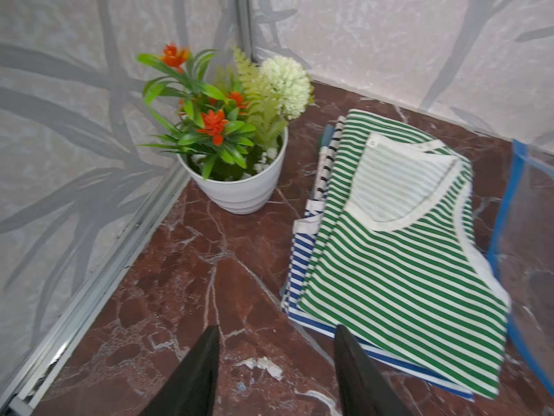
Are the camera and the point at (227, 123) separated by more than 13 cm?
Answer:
yes
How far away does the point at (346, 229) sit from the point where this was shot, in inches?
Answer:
The camera is 11.1 in from the point at (346, 229).
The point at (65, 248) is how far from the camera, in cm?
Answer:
Looks like 31.0 cm.
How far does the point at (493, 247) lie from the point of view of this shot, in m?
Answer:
The camera is 0.337 m from the point at (493, 247).
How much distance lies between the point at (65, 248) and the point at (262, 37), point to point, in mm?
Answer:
I'd say 504 mm.
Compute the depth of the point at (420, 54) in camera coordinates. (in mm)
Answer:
That's 406 mm.
